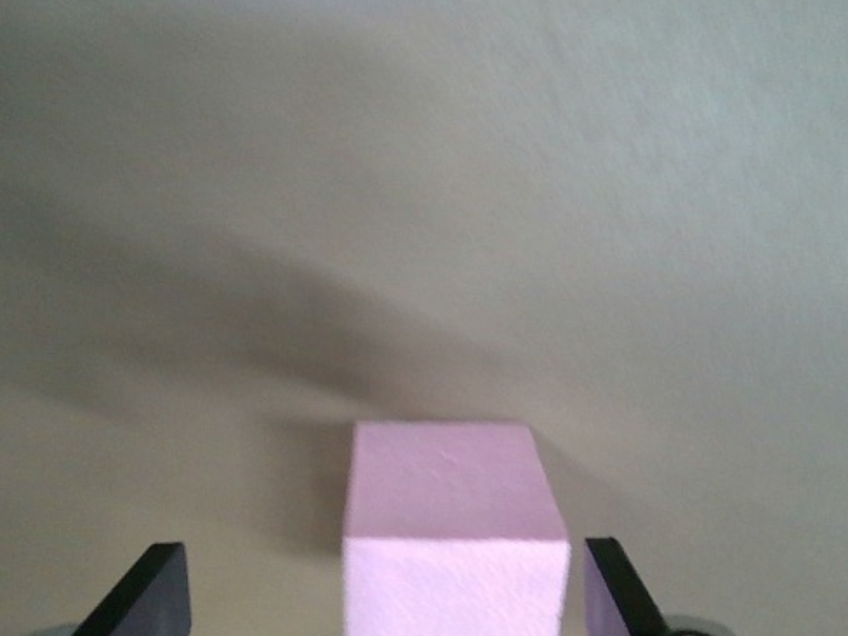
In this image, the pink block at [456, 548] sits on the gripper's right.
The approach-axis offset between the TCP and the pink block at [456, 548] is 1.2 cm.
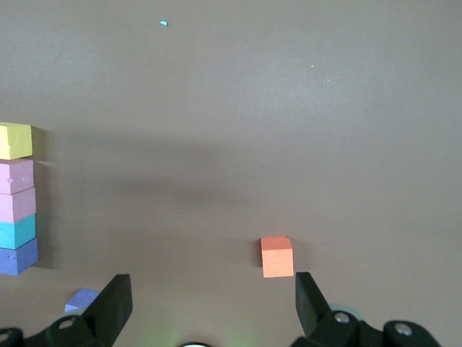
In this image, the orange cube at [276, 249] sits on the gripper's right.
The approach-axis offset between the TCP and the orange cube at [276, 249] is 37.7 cm.
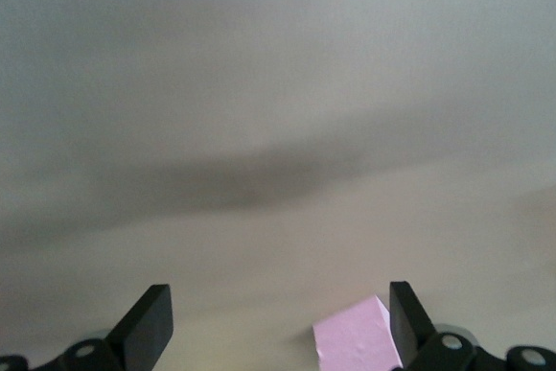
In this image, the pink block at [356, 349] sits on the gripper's right.
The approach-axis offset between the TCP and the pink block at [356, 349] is 10.7 cm.
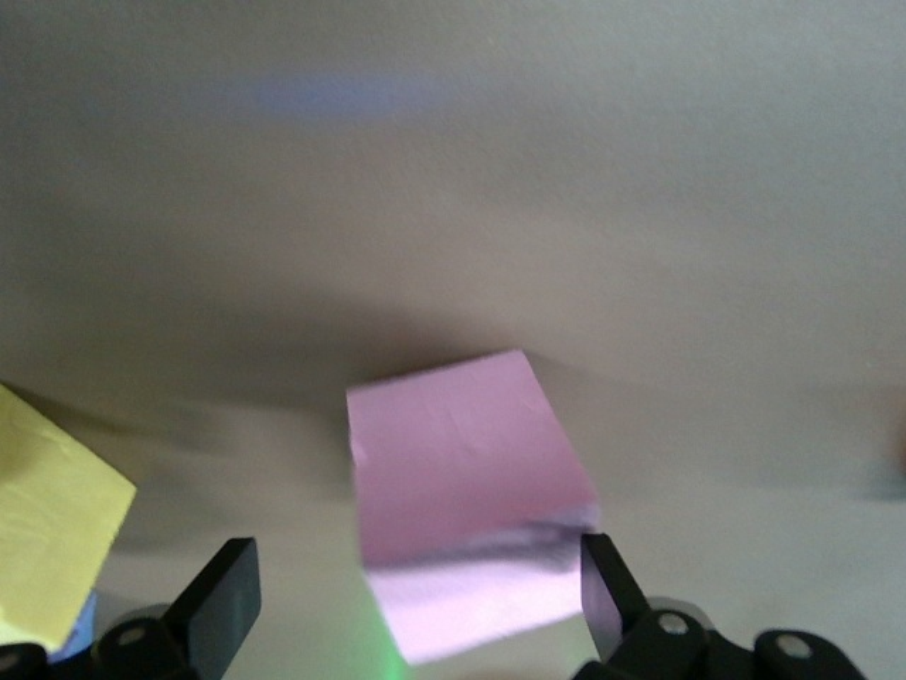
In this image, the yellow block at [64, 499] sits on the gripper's left.
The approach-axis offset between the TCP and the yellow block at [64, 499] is 1.9 cm.
